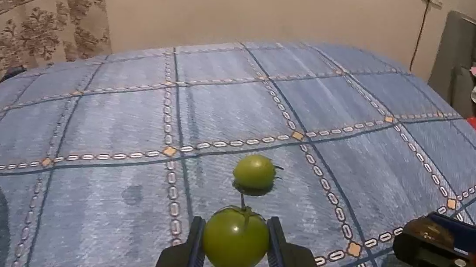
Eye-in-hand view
- From the camera, how far is the green fruit @ x=235, y=235?
- 4 in.
- Find the true width of the green fruit @ x=235, y=235.
- 1 in.
